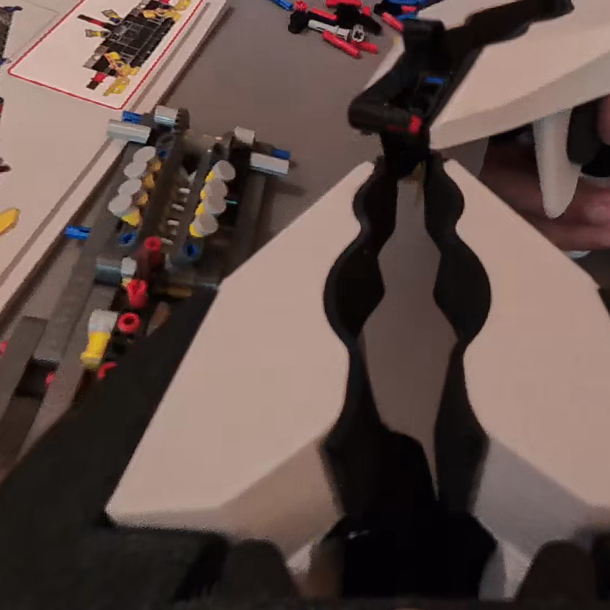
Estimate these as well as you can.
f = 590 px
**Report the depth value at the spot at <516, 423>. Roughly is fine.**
7 cm

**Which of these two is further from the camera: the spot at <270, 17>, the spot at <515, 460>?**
The spot at <270, 17>

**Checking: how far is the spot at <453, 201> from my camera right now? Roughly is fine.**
12 cm

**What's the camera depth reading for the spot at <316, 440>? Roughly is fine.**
7 cm

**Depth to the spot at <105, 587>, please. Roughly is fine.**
7 cm

